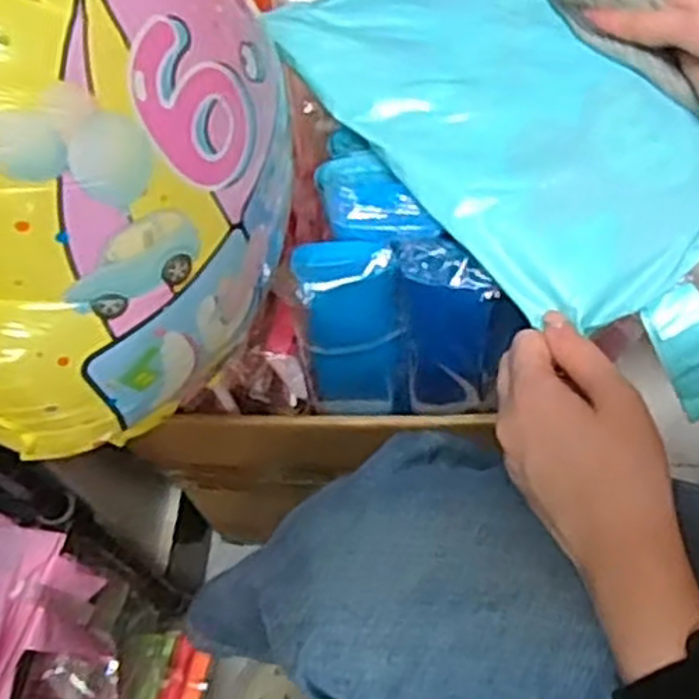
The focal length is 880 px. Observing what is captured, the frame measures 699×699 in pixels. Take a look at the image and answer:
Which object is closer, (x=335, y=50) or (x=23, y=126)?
(x=23, y=126)

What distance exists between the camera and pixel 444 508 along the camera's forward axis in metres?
0.384

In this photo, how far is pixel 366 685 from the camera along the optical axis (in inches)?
14.42

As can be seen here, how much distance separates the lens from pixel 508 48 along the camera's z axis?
1.517 feet

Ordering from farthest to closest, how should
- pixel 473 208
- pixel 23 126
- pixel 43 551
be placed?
pixel 43 551
pixel 473 208
pixel 23 126

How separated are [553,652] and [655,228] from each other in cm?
20.3

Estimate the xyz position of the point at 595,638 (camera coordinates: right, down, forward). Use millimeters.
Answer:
(103, 120, 359)

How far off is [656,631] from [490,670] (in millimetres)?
76

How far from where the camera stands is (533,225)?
1.354ft

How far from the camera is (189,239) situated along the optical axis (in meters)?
0.319

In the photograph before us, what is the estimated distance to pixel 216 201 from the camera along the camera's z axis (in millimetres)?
323

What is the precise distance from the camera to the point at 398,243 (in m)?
0.434

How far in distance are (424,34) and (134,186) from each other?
236mm

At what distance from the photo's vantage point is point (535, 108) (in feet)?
1.442

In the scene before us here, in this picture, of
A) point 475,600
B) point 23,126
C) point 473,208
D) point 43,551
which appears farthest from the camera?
point 43,551

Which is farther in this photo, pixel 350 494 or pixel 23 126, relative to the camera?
pixel 350 494

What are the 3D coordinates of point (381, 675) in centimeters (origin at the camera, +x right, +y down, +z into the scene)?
(1.4, 13.2, 36.3)

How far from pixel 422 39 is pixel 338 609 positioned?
294 millimetres

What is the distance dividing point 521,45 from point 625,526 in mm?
269

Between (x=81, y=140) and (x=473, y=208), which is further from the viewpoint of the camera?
(x=473, y=208)

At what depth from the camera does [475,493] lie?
0.396 meters

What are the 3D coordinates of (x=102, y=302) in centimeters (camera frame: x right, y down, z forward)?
(-8.2, -1.7, 31.4)

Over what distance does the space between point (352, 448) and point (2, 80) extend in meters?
0.378
